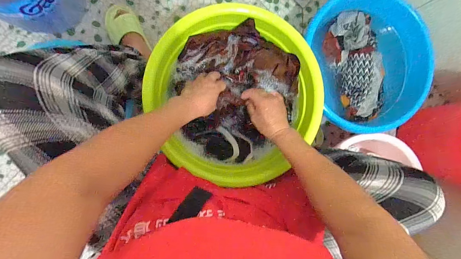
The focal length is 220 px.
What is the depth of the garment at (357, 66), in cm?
72.6
